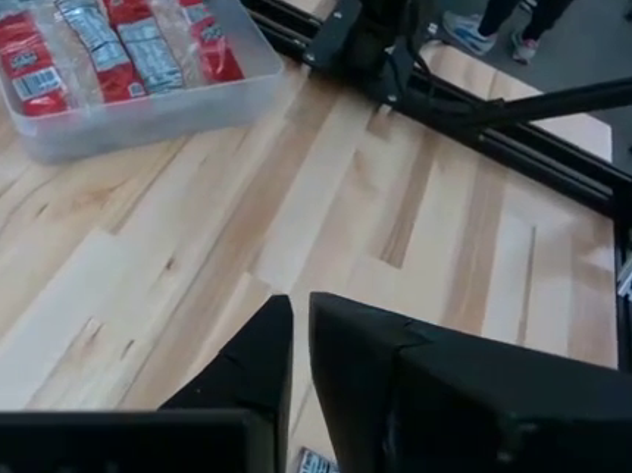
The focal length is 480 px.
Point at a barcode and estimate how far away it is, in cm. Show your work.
Pixel: (38, 82)
Opposite edges: (17, 91), (58, 75)
Size in the image = sqrt((58 - 17)^2 + (91 - 75)^2) = 44 px
Real size: about 3.7 cm
Depth = focal length * real size / size in the image = 480 * 3.7 / 44 = 40.4 cm
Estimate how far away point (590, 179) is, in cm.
62.2
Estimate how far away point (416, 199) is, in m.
0.55
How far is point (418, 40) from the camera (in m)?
0.56
